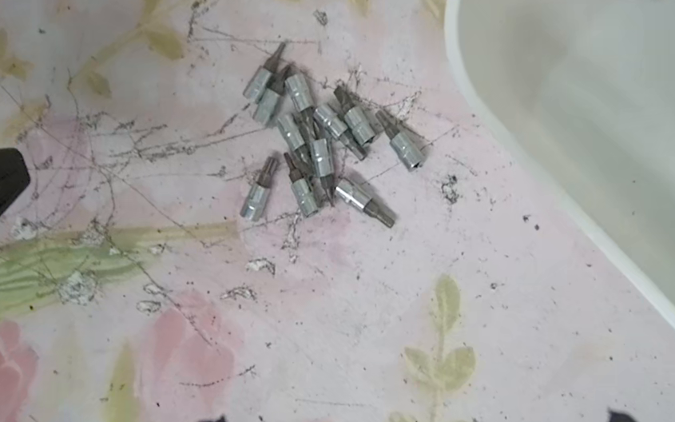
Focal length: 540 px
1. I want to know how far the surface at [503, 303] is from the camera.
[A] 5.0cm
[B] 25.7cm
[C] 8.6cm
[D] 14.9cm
B
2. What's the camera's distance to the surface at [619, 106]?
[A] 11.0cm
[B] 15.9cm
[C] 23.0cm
C
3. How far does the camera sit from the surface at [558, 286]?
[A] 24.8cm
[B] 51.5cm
A
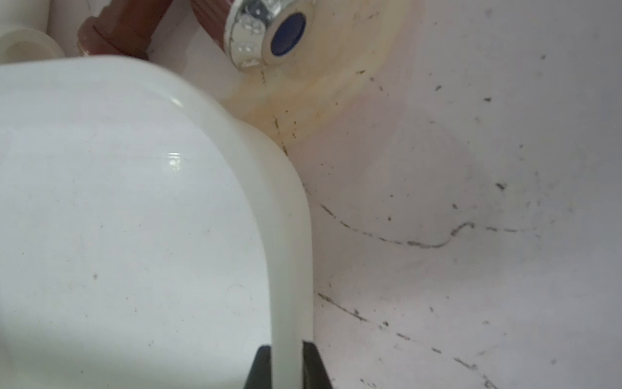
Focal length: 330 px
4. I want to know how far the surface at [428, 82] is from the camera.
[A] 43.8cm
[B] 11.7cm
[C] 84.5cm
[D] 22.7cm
B
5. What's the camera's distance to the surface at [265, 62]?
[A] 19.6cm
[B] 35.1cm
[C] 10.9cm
C
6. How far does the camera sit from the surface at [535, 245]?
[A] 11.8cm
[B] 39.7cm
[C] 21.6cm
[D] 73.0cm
A
